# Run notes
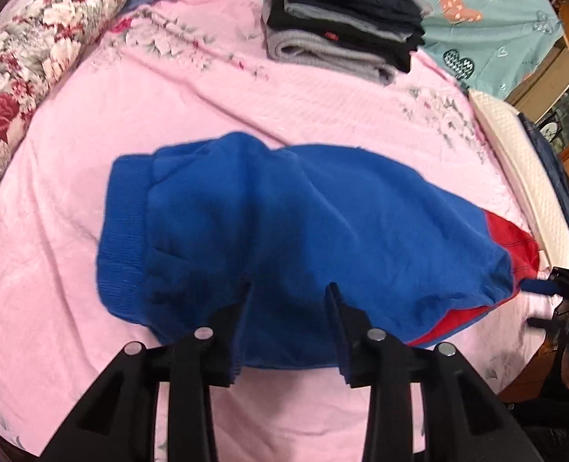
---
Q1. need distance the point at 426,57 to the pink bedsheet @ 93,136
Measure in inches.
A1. 30

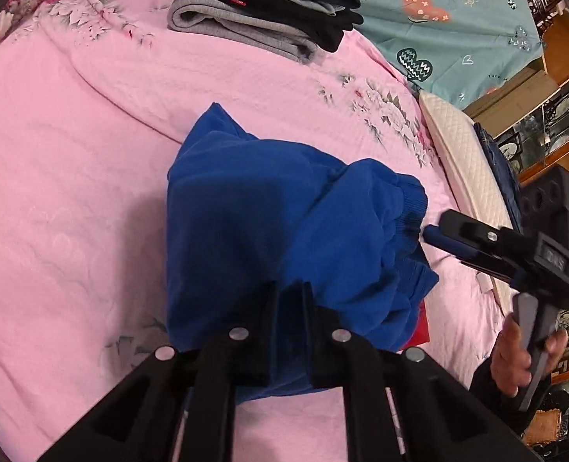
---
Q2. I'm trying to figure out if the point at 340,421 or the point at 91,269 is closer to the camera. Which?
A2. point at 91,269

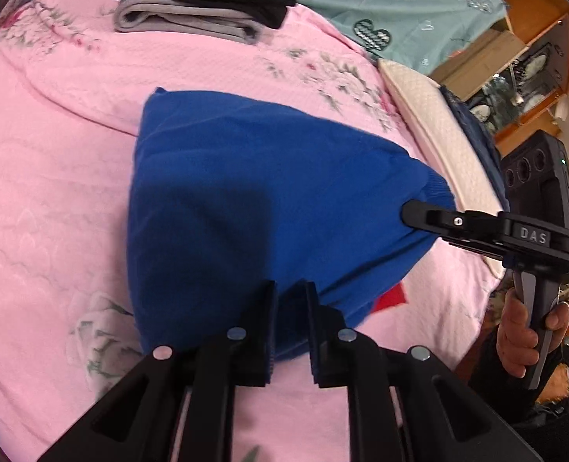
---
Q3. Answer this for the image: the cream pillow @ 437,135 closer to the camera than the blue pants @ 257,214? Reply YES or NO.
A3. NO

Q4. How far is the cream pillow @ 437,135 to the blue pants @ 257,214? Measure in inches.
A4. 23

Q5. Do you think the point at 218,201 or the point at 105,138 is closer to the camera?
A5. point at 218,201

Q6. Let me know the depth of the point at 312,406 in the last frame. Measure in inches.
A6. 5

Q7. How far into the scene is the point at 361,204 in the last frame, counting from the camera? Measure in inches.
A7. 5

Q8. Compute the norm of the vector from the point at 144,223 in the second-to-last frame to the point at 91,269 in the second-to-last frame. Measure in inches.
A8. 2

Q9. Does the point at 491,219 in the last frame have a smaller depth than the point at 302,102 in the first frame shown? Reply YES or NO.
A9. YES

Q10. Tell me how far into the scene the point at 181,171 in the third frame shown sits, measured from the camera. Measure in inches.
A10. 4

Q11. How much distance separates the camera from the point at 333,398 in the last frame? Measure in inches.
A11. 6

